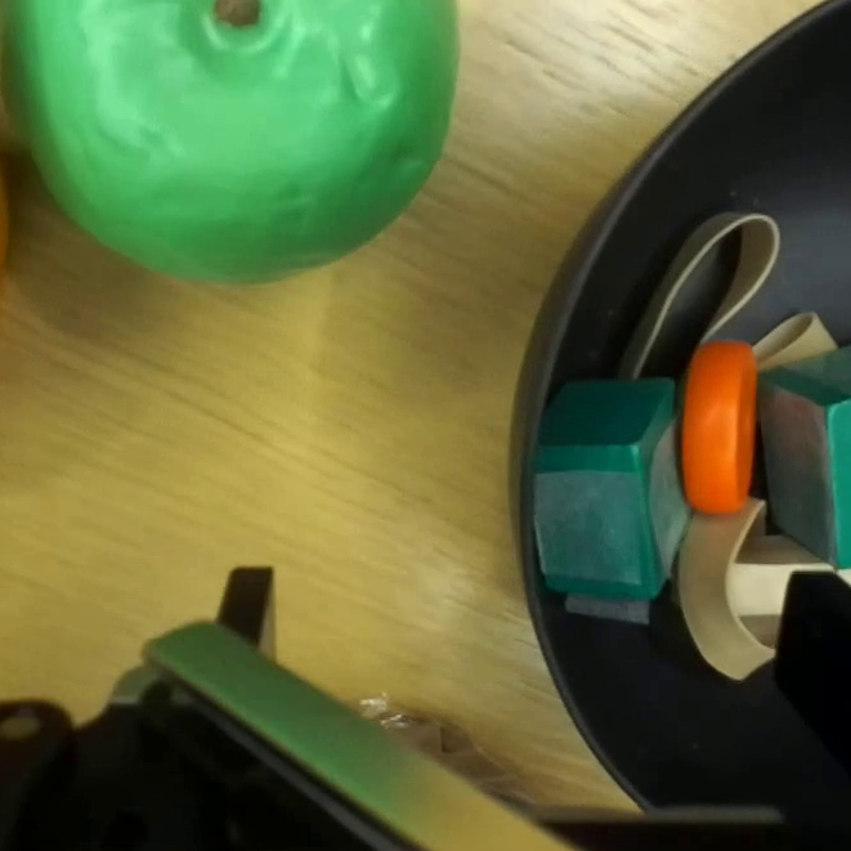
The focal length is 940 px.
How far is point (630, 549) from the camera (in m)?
0.186
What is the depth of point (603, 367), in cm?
22.1
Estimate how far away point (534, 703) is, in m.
0.239
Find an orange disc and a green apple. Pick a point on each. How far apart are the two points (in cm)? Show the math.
Orange disc: pixel (717, 413), depth ≈ 19.1 cm
Green apple: pixel (231, 120), depth ≈ 13.7 cm
Gap across the image ≈ 10.0 cm
Depth gap = 19.1 - 13.7 = 5.4 cm
Total distance = √(gap across the image² + depth gap²) = √(10.0² + 5.4²) = 11.4 cm
